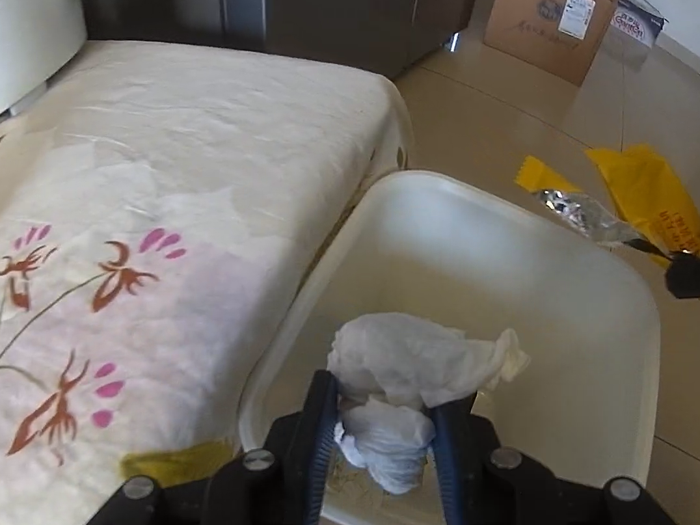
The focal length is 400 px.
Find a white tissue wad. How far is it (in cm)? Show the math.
Location: (412, 361)
Opposite edges: (421, 408), (433, 322)
Size in pixels = √((433 − 421)² + (408 − 322)²) = 87 px
Physical size ≈ 2.7 cm
Distance from the camera = focal length × physical size / size in pixels = 400 × 2.7 / 87 = 12.4 cm
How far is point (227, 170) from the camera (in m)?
0.185
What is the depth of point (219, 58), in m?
0.254
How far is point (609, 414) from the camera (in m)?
0.235
